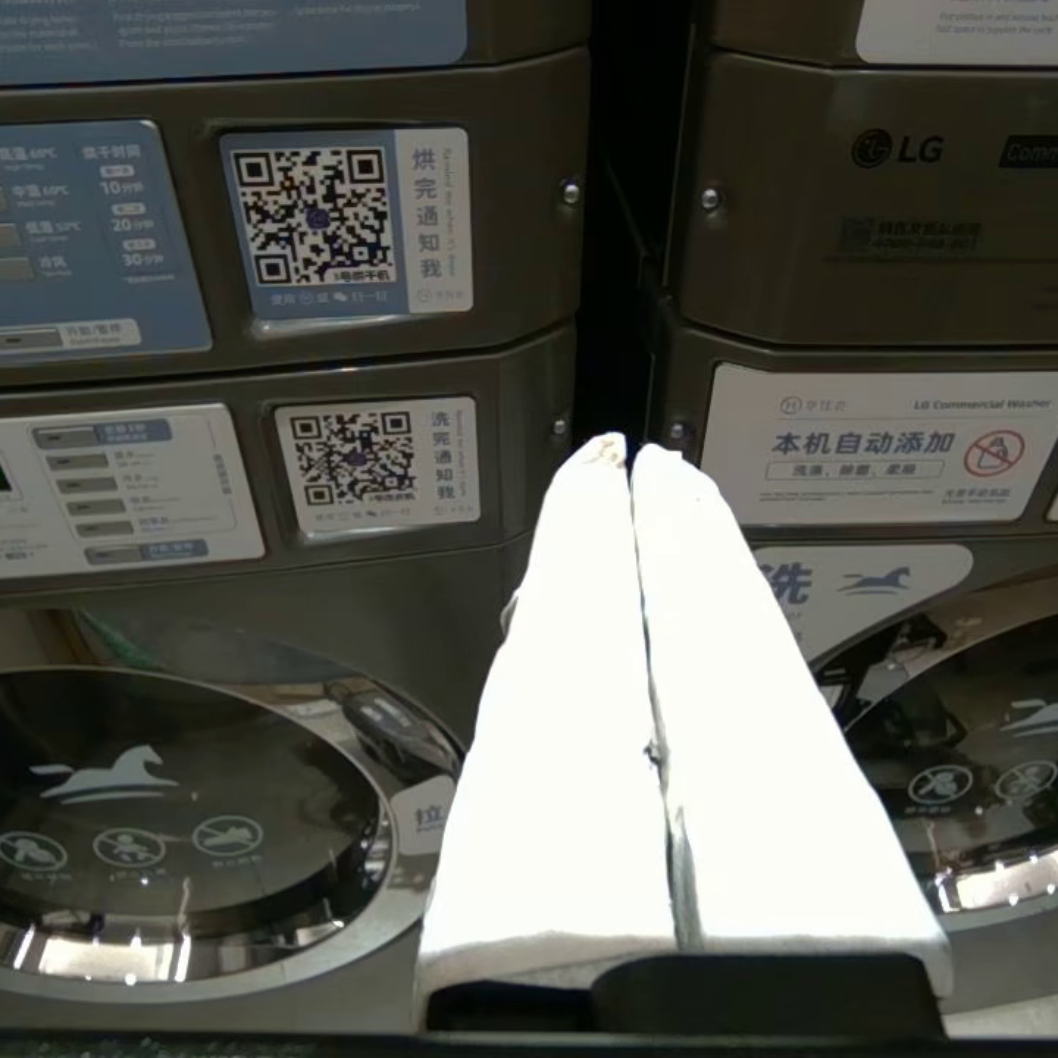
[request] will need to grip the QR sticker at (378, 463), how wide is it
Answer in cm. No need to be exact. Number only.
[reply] 10
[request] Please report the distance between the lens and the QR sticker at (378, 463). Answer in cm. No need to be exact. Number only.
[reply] 52
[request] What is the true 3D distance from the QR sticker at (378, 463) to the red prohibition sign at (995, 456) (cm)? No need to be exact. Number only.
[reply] 35
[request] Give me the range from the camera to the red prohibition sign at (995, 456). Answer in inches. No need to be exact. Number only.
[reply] 21
